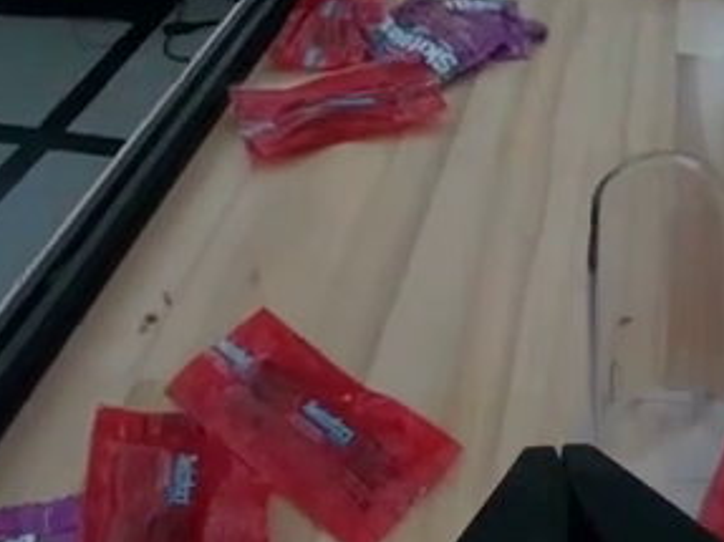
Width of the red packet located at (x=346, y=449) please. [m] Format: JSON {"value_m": 0.054}
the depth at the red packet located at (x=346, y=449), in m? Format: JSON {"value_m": 0.299}
